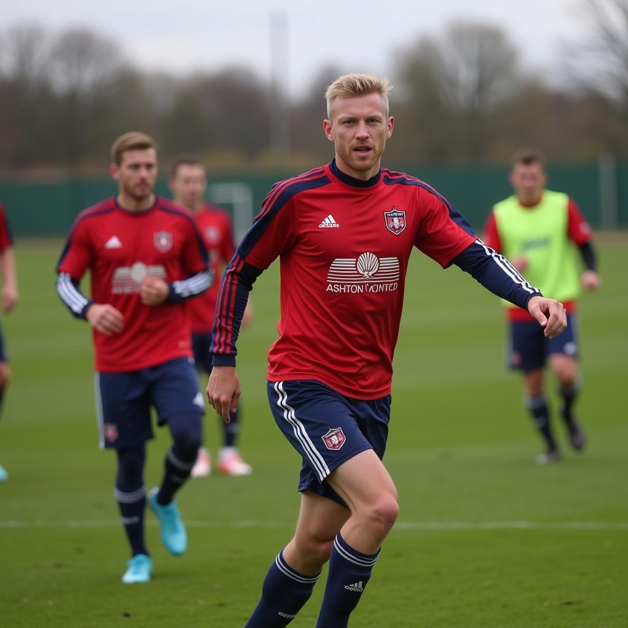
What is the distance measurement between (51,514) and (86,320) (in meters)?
3.73

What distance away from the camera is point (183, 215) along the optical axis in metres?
13.6

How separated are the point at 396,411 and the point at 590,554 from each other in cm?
1278

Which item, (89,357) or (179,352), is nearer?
(179,352)

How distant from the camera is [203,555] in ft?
43.9

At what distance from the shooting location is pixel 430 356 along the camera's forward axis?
34219 millimetres

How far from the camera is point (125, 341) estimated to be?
12.9 metres

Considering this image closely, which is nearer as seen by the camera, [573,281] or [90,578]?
[90,578]

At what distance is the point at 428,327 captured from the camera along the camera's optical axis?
42031 millimetres

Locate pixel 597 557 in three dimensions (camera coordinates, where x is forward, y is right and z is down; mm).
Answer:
(12352, 1609, 1382)

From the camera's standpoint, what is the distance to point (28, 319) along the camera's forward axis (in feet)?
155

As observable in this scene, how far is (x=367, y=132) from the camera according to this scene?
28.7ft

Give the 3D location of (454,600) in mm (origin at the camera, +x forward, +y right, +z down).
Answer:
(10984, 710, 1443)

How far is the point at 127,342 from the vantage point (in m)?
12.9

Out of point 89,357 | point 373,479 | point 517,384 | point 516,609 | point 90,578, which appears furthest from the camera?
point 89,357

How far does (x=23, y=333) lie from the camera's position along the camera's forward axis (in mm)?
42687

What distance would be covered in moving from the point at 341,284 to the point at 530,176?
10796mm

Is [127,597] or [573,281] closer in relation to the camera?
[127,597]

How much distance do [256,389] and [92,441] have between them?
21.1 feet

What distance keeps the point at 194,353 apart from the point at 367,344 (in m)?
11.2

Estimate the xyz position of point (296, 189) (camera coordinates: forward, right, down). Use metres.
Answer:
(8.80, -0.07, -0.50)

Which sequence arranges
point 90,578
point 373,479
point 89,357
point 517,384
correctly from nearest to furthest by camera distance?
point 373,479, point 90,578, point 517,384, point 89,357

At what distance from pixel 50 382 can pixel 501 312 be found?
60.7 feet
